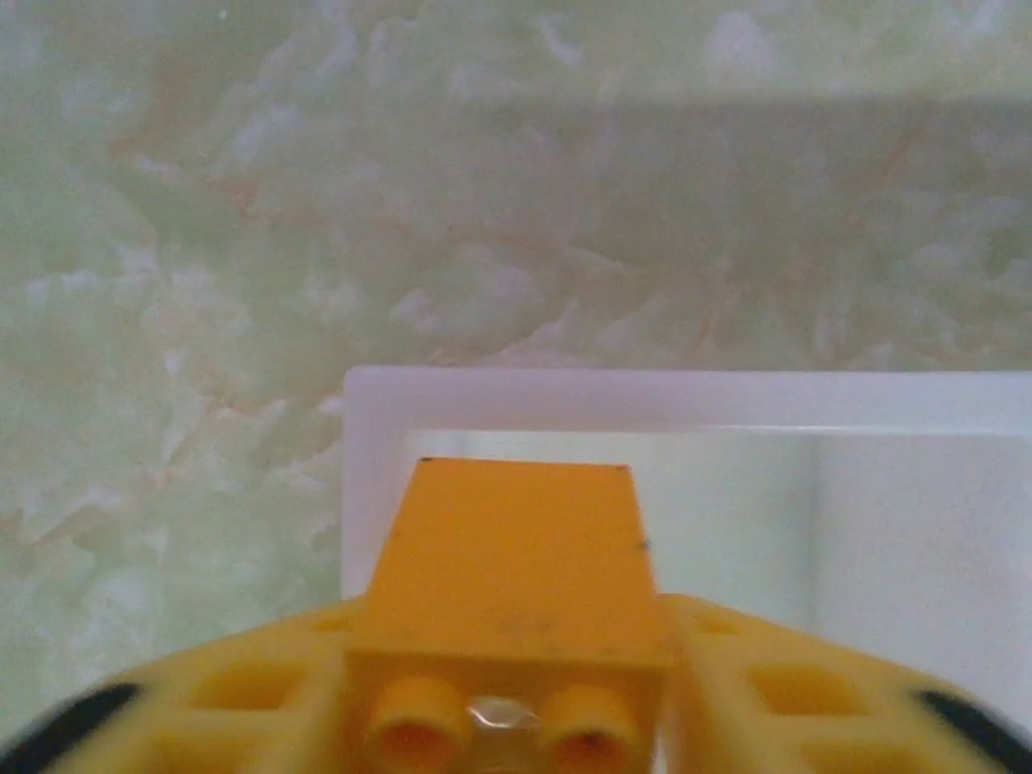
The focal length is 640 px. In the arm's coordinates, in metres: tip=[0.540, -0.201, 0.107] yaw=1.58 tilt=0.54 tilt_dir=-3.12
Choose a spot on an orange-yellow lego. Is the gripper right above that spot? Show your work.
Orange-yellow lego: at (516, 549)
Where the gripper would land: (523, 584)
Offset right in the image ~ -0.001 m
Offset up in the image ~ 0.009 m
Image right, in the arm's axes = (cos(yaw), sin(yaw)) = (cos(1.58), sin(1.58)) = (-0.009, 1.000)
Image up, in the arm's axes = (-sin(yaw), cos(yaw)) = (-1.000, -0.009)
Move = offset right * image right + offset up * image up = -0.001 * (-0.009, 1.000) + 0.009 * (-1.000, -0.009) = (-0.009, -0.001) m
Goal = tip + move = (0.540, -0.201) + (-0.009, -0.001) = (0.531, -0.202) m
Distance to move = sqrt((-0.009)**2 + (-0.001)**2) = 0.009 m
Lined up (within 0.02 m)? 0.009 < 0.02, so yes
